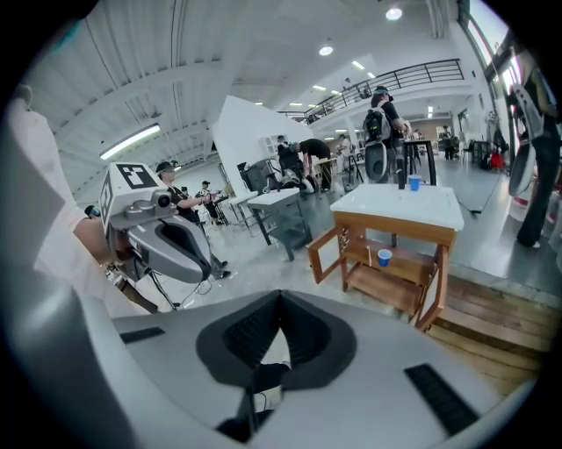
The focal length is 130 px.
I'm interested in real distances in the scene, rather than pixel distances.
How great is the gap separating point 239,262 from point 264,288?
0.736 meters

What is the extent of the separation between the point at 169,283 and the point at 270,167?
311.2cm

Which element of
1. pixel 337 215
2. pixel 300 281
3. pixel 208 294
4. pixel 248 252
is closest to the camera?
pixel 337 215

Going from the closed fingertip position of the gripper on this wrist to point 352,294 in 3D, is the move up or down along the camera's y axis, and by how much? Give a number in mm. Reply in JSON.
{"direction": "down", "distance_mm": 524}

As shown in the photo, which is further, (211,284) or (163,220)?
(211,284)

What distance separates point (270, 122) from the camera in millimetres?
3666

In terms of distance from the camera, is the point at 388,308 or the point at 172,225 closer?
the point at 172,225

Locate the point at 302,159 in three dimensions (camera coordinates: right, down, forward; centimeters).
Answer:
(44.4, -145.8, 275.1)

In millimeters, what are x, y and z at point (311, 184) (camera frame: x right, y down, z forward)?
(665, -925, 2949)

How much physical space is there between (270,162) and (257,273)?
2.406 m

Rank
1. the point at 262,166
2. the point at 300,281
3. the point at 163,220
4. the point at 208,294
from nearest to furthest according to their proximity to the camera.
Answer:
the point at 163,220
the point at 300,281
the point at 208,294
the point at 262,166

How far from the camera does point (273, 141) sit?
383.9 cm

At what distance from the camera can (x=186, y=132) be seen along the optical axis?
2438mm

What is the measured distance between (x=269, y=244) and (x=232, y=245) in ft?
2.861

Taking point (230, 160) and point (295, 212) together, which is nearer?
point (295, 212)

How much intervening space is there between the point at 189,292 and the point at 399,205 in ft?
7.762

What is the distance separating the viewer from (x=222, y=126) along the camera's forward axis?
8.710ft

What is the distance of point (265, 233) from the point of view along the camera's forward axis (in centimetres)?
199.9

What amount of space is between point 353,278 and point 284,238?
0.795m

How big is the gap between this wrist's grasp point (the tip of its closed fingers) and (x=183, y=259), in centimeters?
9.7

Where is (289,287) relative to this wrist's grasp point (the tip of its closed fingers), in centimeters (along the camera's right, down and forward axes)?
(7.5, 57.2, 113.4)

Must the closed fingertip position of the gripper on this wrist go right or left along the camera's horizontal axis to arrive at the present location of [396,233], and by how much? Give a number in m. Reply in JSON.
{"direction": "right", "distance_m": 0.489}

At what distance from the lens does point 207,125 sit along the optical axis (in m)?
2.636

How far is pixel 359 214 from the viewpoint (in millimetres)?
581

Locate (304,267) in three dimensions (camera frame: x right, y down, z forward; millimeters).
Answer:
(240, 481, 1411)

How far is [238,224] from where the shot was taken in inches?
130.74

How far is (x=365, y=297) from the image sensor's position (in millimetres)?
867
